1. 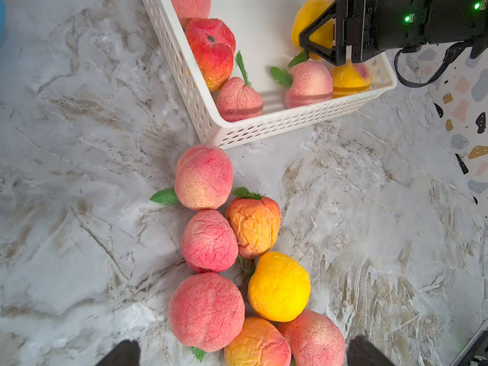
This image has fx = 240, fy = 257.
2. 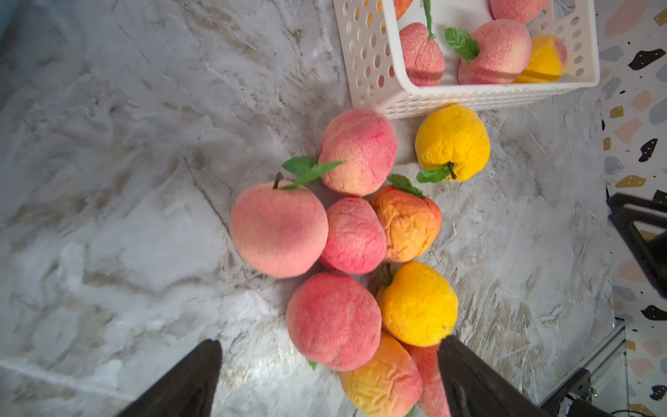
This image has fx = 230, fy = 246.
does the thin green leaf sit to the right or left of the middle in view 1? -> left
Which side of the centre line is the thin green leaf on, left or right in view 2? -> right
